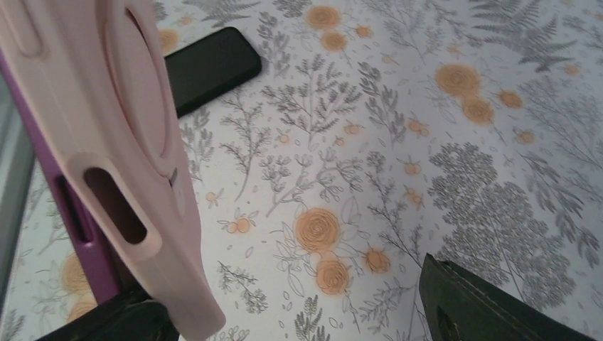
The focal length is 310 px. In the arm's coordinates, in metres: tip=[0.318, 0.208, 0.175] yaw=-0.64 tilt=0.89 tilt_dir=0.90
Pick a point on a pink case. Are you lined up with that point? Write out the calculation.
Pink case: at (80, 44)
Going straight down, the gripper lands at: (304, 305)
Offset right in the image ≈ -0.045 m
Offset up in the image ≈ 0.037 m
Image right, in the arm's axes = (cos(yaw), sin(yaw)) = (cos(-0.64), sin(-0.64)) = (0.802, -0.597)
Image up, in the arm's axes = (-sin(yaw), cos(yaw)) = (0.597, 0.802)
Move = offset right × image right + offset up × image up = -0.045 × (0.802, -0.597) + 0.037 × (0.597, 0.802) = (-0.014, 0.057) m
Goal = tip + move = (0.318, 0.208) + (-0.014, 0.057) = (0.304, 0.265) m
Length of the move = √((-0.014)² + 0.057²) = 0.059 m
Lined up (within 0.02 m)? 0.059 ≥ 0.02, so no
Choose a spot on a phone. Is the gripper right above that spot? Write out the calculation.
Phone: at (216, 63)
Going straight down, the gripper lands at: (304, 305)
Offset right in the image ≈ -0.096 m
Offset up in the image ≈ 0.241 m
Image right, in the arm's axes = (cos(yaw), sin(yaw)) = (cos(-0.64), sin(-0.64)) = (0.802, -0.597)
Image up, in the arm's axes = (-sin(yaw), cos(yaw)) = (0.597, 0.802)
Move = offset right × image right + offset up × image up = -0.096 × (0.802, -0.597) + 0.241 × (0.597, 0.802) = (0.067, 0.251) m
Goal = tip + move = (0.318, 0.208) + (0.067, 0.251) = (0.385, 0.459) m
Length of the move = √(0.067² + 0.251²) = 0.260 m
Lined up (within 0.02 m)? 0.260 ≥ 0.02, so no
